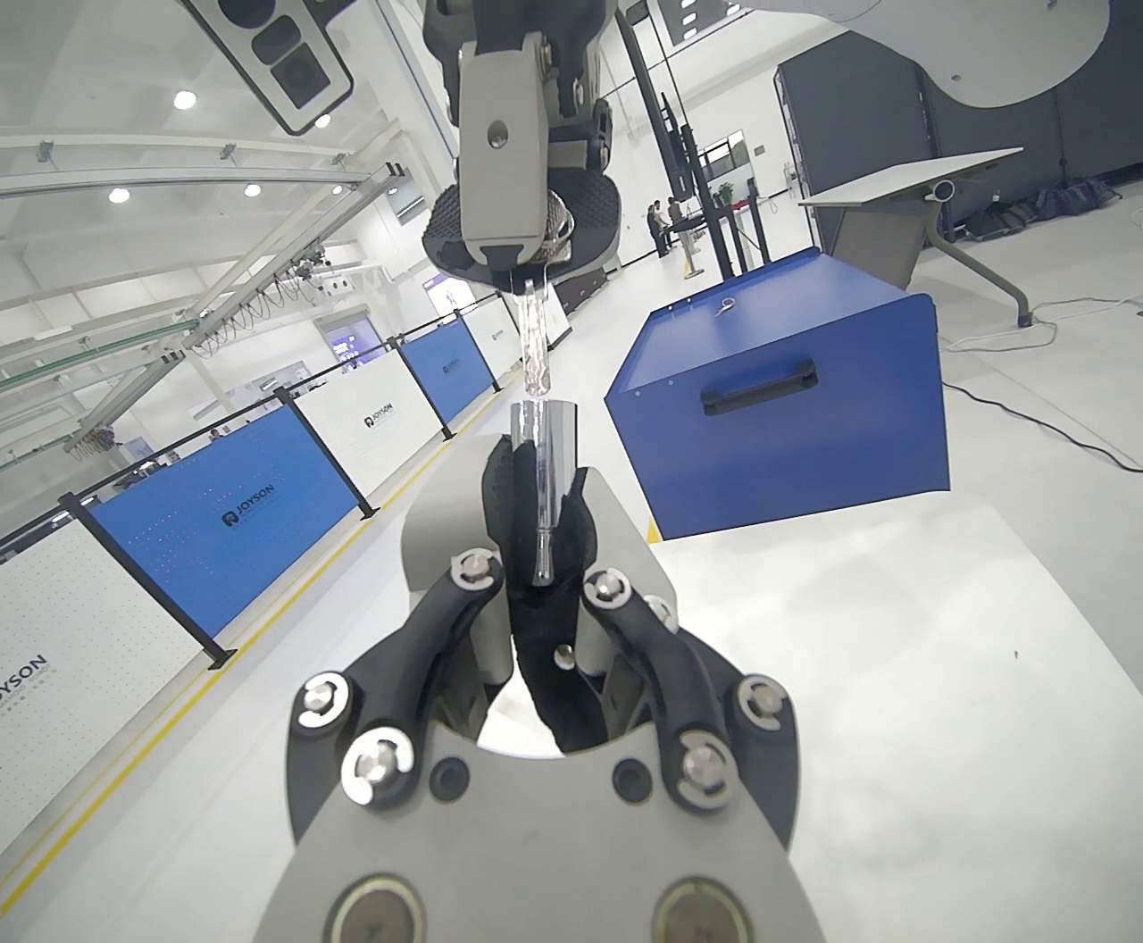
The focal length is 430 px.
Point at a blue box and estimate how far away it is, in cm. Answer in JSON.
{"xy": [799, 401], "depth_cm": 55.3}
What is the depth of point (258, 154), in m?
4.469
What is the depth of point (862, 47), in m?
2.499
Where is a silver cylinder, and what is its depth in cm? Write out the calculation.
Location: (546, 423)
Opposite edges: (543, 399), (547, 585)
Size in pixels = sqrt((547 - 543)^2 + (585 - 399)^2) = 186 px
Real size: about 5.2 cm
Depth = focal length * real size / size in pixels = 430 * 5.2 / 186 = 12.0 cm
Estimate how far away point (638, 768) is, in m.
0.065
